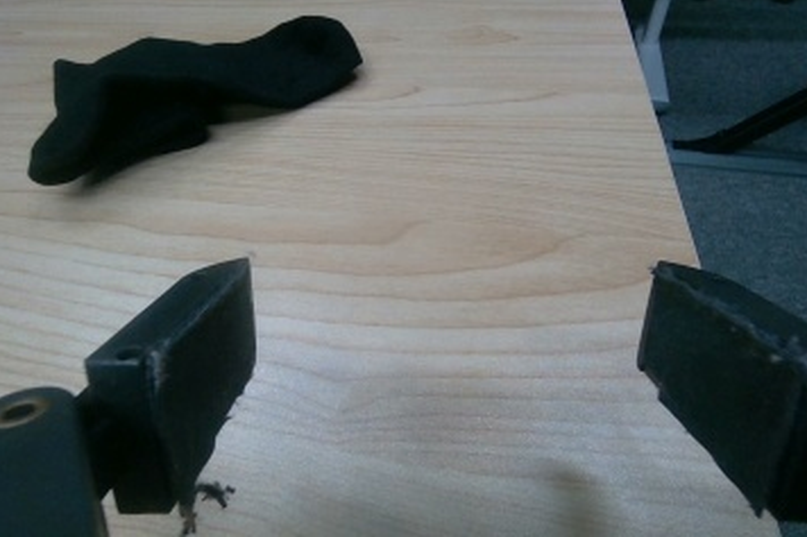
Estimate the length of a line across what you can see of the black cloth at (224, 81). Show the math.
True size ~ 14.2 cm
Opposite edges: (50, 125), (358, 48)
Apparent size = sqrt((358 - 50)**2 + (125 - 48)**2) = 317 px
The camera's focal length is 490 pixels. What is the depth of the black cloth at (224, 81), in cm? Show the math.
Distance from the camera = focal length * true size / apparent size = 490 * 14.2 / 317 = 21.9 cm
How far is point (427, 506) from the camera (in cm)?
11.3
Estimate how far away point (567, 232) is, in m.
0.168
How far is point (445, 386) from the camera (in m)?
0.133
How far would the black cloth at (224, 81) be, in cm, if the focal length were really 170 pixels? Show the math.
Distance from the camera = focal length * true size / apparent size = 170 * 14.2 / 317 = 7.6 cm
